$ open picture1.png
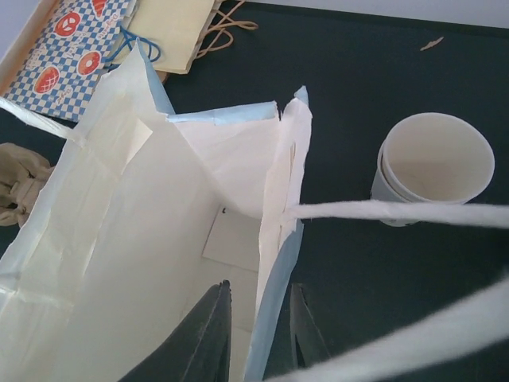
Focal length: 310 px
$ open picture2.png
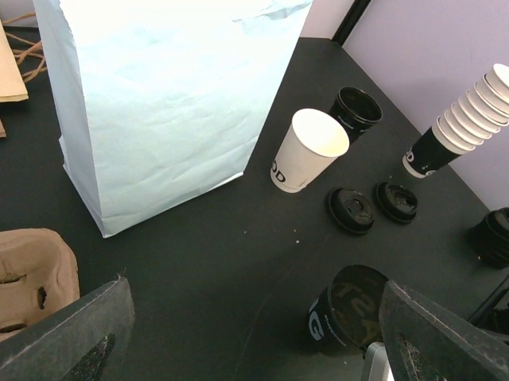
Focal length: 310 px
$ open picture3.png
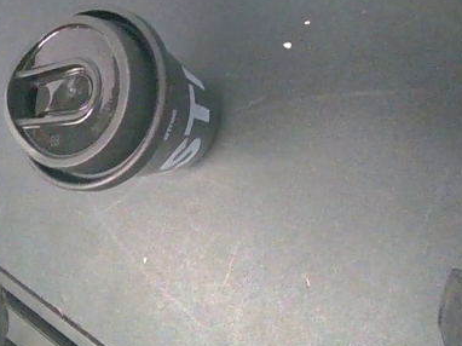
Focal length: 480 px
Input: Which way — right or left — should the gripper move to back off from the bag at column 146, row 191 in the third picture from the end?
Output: right
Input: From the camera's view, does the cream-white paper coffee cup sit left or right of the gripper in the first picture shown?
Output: right
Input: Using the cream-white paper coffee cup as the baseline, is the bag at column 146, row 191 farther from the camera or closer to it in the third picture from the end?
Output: closer
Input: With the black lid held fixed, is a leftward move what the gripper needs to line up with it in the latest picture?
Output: Yes.
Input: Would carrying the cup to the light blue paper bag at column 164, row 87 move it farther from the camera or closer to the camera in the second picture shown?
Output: closer
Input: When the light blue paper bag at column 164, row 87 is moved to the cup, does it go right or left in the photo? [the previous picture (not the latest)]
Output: right
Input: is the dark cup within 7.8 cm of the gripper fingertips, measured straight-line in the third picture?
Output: No.
